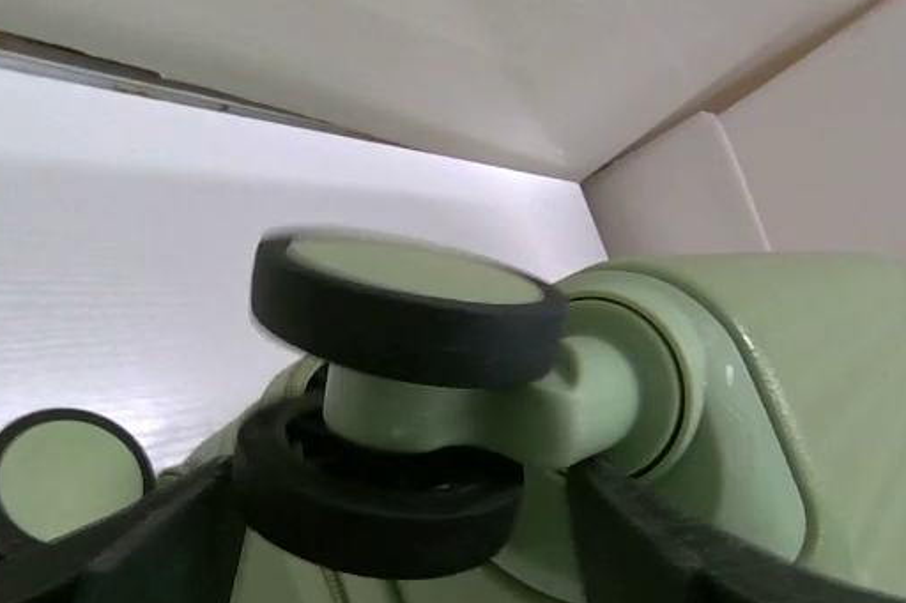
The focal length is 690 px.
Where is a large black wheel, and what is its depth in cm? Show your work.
Pixel: (354, 510)
Edges: (238, 451), (503, 543)
Size in pixels = sqrt((503 - 238)^2 + (543 - 451)^2) = 281 px
True size: about 4.7 cm
Depth = focal length * true size / size in pixels = 690 * 4.7 / 281 = 11.5 cm
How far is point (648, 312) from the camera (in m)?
0.14
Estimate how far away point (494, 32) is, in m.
0.46
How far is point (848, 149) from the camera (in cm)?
62.9
